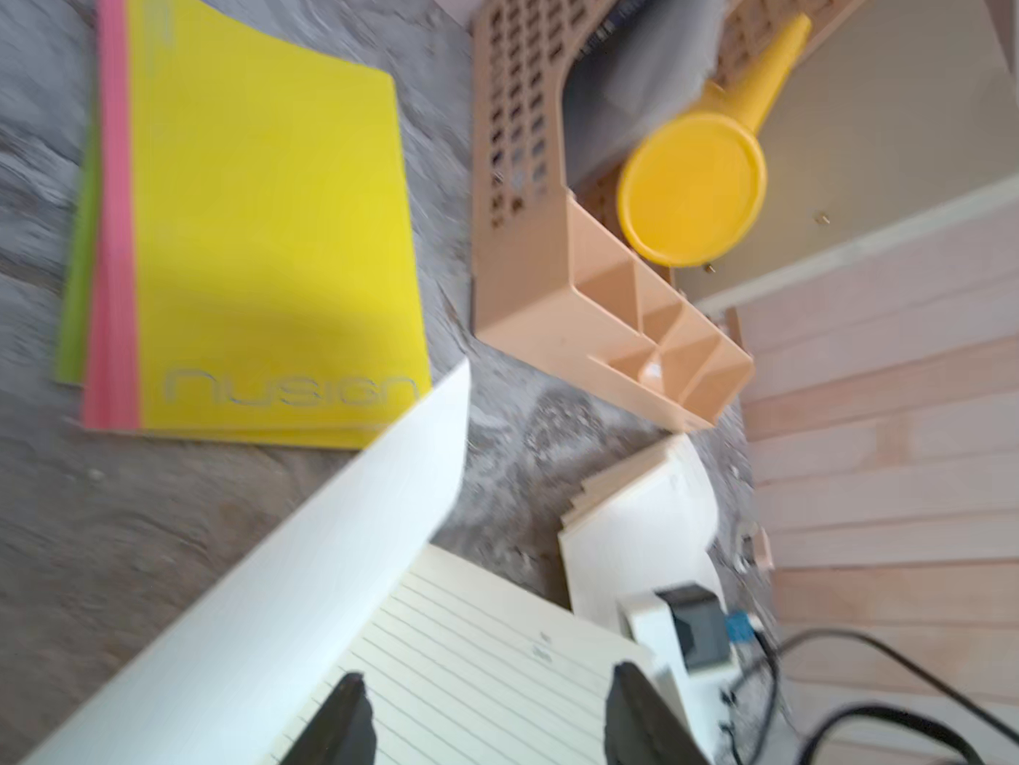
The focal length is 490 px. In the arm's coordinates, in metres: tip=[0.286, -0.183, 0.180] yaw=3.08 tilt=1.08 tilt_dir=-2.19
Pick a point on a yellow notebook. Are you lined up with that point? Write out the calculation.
Yellow notebook: at (258, 300)
Going straight down, the gripper lands at: (211, 651)
Error right in the picture ≈ -0.016 m, ignoring height (the point only appears right of the landing spot because of the viewpoint)
Error up in the picture ≈ 0.141 m
Picture right, in the arm's axes = (cos(yaw), sin(yaw)) = (cos(3.08), sin(3.08)) = (-0.998, 0.062)
Picture up, in the arm's axes = (-sin(yaw), cos(yaw)) = (-0.062, -0.998)
Move = error right × picture right + error up × picture up = -0.016 × (-0.998, 0.062) + 0.141 × (-0.062, -0.998) = (0.007, -0.142) m
Target = tip + move = (0.286, -0.183) + (0.007, -0.142) = (0.293, -0.325) m
Distance to move = √(0.007² + (-0.142)²) = 0.142 m
Lined up (within 0.02 m)? 0.142 ≥ 0.02, so no
